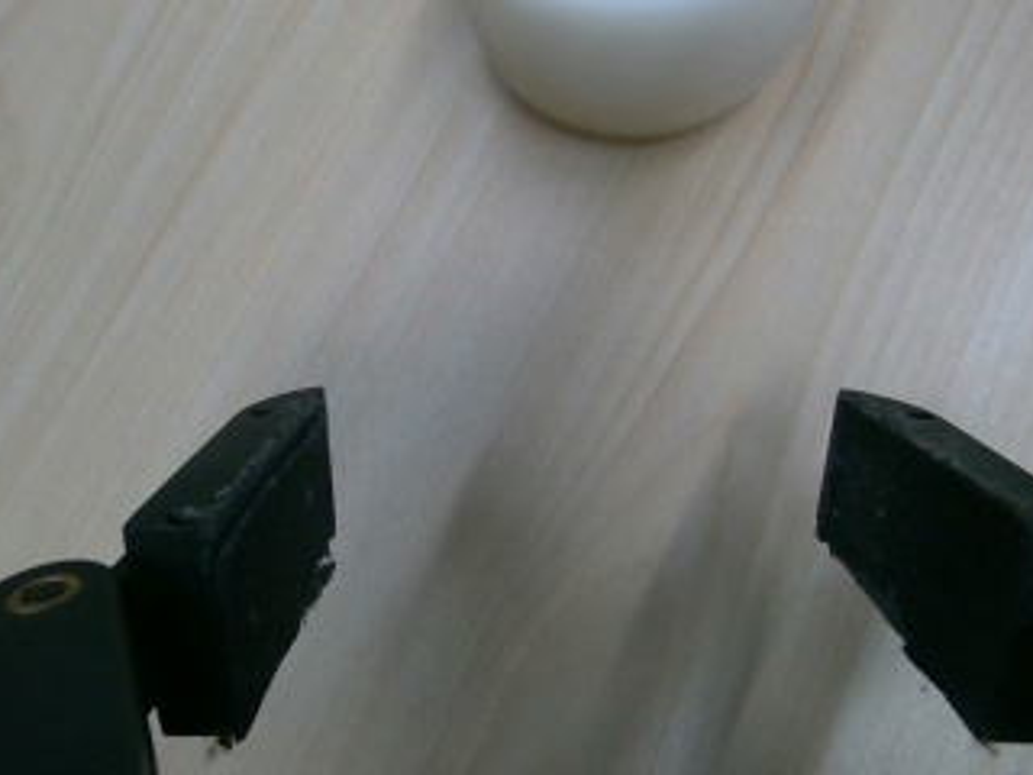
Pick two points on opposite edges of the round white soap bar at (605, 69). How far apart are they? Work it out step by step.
True size ≈ 4.9 cm
Opposite edges: (495, 69), (773, 69)
Size in the image = 773 − 495 = 278 px
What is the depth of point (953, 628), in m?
0.073
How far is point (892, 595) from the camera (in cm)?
8.2
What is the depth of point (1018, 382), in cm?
12.0
